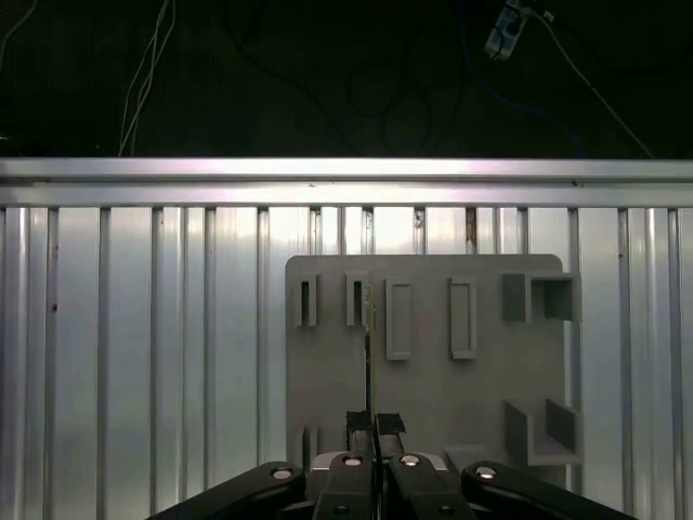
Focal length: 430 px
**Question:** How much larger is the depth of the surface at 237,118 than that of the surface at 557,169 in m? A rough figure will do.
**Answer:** Looks like 0.82 meters.

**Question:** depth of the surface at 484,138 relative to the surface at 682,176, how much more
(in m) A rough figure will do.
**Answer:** Around 0.84 meters deeper.

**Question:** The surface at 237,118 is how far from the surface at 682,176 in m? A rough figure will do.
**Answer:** Around 1.04 meters, point to point.

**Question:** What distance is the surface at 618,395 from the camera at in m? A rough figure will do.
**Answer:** About 0.33 meters from the camera.

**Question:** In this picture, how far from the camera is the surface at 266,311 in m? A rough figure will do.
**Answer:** 0.33 meters from the camera.

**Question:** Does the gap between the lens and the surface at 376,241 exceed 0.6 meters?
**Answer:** No

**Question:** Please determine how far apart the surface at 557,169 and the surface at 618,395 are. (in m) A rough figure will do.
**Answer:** Somewhere around 0.18 meters.

